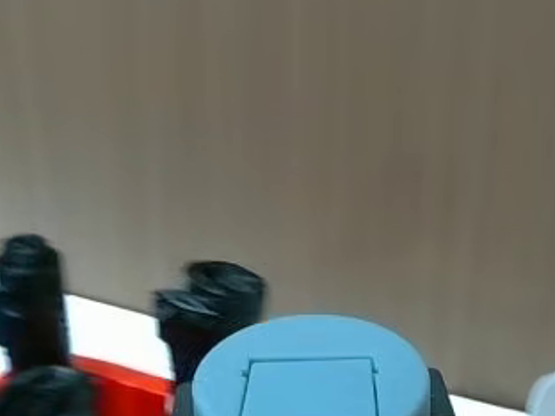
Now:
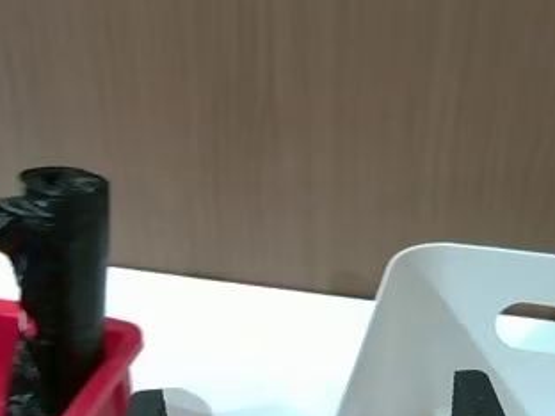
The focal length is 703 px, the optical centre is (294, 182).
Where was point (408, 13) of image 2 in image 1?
out of view
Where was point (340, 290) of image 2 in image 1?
[468, 391]
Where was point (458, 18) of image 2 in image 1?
out of view
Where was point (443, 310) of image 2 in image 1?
out of view
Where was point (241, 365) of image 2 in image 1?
out of view
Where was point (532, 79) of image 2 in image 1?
out of view
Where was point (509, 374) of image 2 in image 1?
out of view
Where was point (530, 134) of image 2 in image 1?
out of view
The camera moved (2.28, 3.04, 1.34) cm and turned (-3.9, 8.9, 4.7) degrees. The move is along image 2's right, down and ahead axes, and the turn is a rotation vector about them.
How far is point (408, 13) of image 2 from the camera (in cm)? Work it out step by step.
Match in image 1: out of view, so can't triangulate
Estimated depth ≈ 43.8 cm
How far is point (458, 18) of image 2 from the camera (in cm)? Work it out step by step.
Match in image 1: out of view, so can't triangulate
Estimated depth ≈ 43.2 cm
